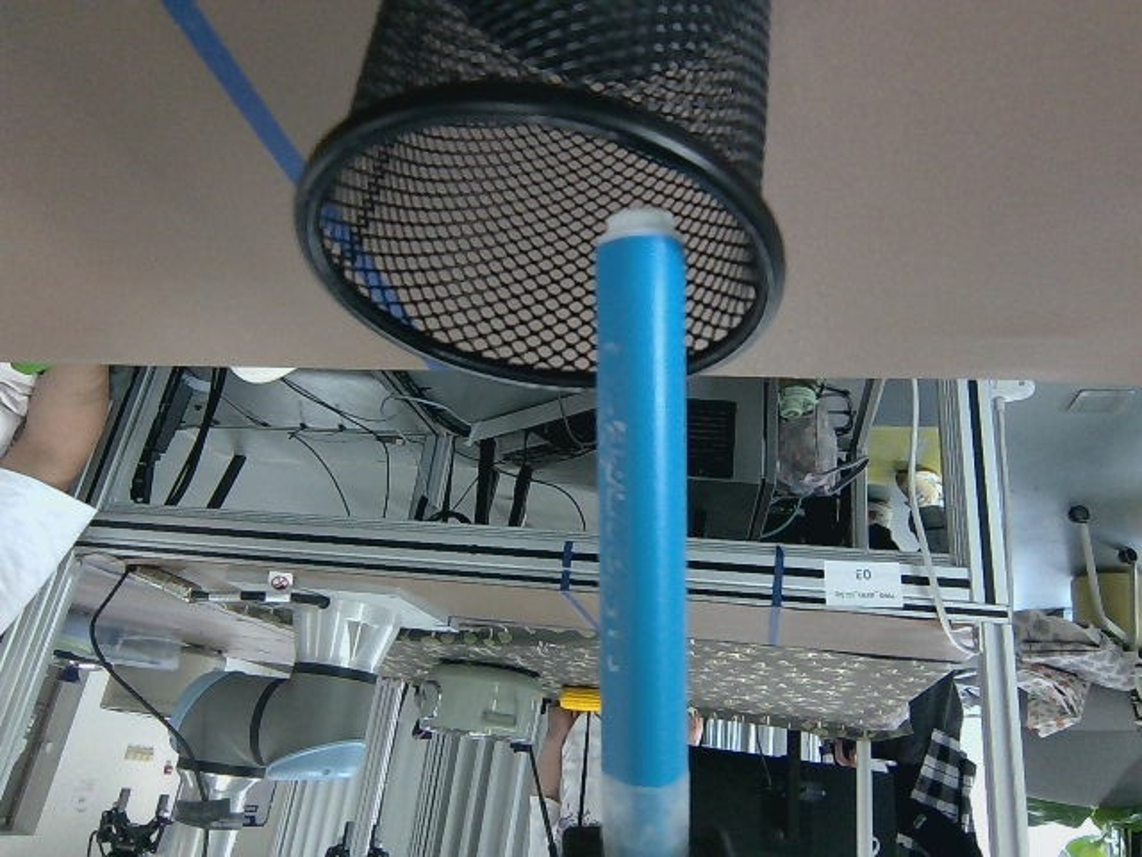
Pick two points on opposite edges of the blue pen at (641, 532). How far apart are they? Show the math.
Physical span ≈ 1.3 cm
Edge pixels: (601, 533), (686, 532)
Span in pixels = sqrt((686 - 601)^2 + (533 - 532)^2) = 85 px
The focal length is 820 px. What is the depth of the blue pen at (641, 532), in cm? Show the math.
Depth = focal length * physical span / span in pixels = 820 * 1.3 / 85 = 12.5 cm
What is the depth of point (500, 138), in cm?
18.9
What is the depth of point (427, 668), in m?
1.807
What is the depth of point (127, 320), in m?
0.408
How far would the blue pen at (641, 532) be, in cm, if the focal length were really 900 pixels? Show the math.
Depth = focal length * physical span / span in pixels = 900 * 1.3 / 85 = 13.8 cm
